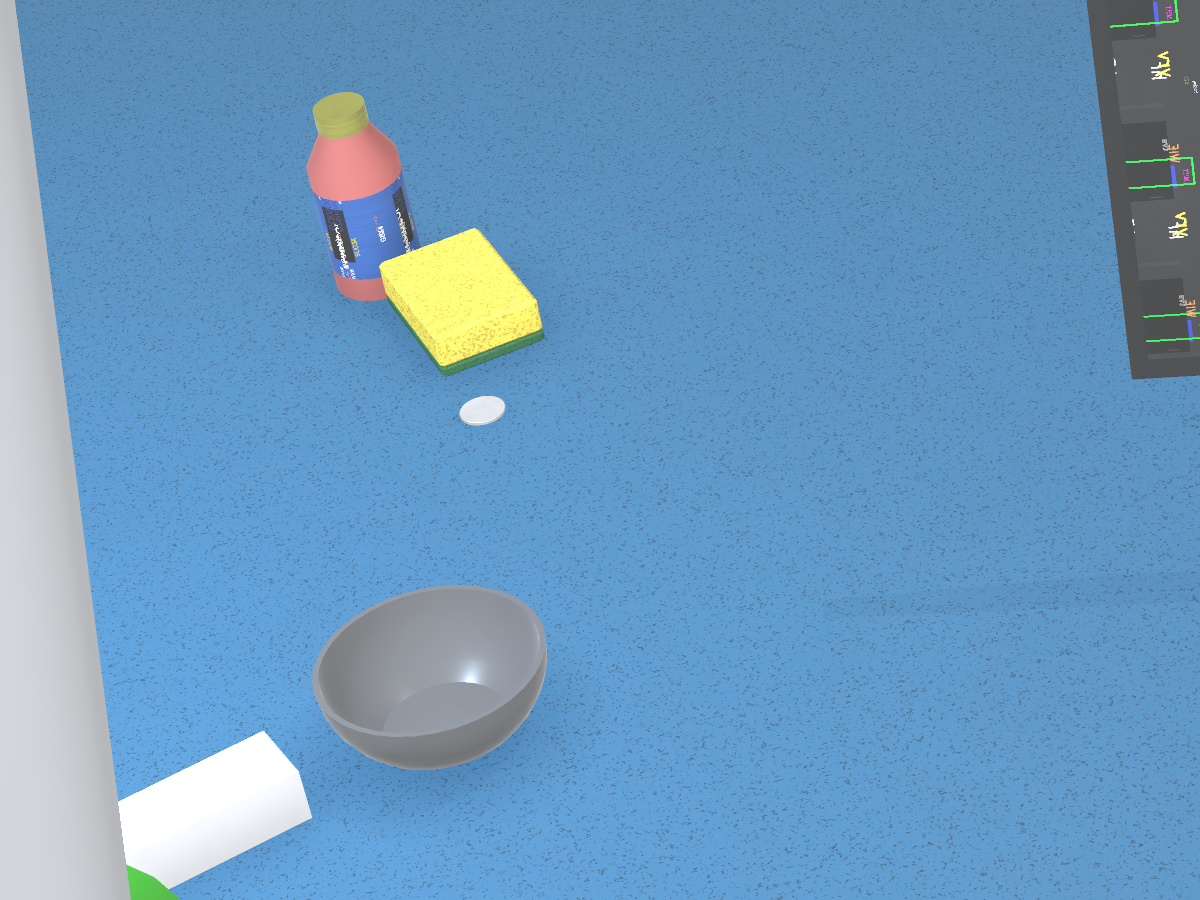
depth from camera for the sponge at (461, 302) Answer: About 7.0 feet.
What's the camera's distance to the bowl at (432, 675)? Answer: About 6.2 feet.
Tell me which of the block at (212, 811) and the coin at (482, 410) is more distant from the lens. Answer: The coin.
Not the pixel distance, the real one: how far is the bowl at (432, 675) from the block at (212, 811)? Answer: About 0.5 feet.
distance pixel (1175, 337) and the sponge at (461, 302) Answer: About 1.6 feet.
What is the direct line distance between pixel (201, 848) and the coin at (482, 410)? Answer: About 1.2 feet.
